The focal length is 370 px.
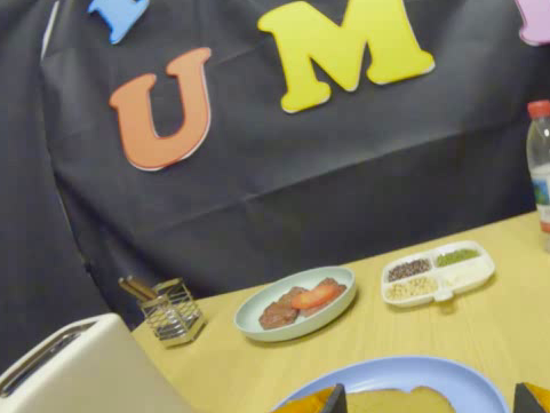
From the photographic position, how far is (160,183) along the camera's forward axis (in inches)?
36.74

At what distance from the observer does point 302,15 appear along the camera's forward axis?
0.776 metres

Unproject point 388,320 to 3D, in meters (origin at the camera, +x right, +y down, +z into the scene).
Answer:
(0.131, 0.161, 0.414)

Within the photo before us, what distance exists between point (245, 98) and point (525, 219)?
69.2 cm

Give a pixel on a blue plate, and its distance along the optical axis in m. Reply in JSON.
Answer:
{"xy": [486, 405], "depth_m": 0.189}

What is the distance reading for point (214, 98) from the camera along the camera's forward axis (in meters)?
0.869

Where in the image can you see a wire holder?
[172,314]

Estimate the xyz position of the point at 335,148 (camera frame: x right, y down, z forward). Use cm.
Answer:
(12.8, -14.5, 79.2)

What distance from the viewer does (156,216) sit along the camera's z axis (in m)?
0.948

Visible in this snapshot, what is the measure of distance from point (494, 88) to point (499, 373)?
688 millimetres

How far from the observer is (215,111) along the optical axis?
2.860 ft

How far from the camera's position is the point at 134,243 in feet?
3.217

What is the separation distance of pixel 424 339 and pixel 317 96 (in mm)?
636

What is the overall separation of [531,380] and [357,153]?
0.644 metres

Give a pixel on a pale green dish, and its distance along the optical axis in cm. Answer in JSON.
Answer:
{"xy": [263, 325], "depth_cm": 50.9}

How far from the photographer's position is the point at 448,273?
17.74 inches

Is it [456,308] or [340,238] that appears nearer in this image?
[456,308]

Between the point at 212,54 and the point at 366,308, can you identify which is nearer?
the point at 366,308

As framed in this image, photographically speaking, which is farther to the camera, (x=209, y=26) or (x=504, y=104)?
(x=209, y=26)

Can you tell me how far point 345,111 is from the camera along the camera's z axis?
775mm

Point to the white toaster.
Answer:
(80,399)
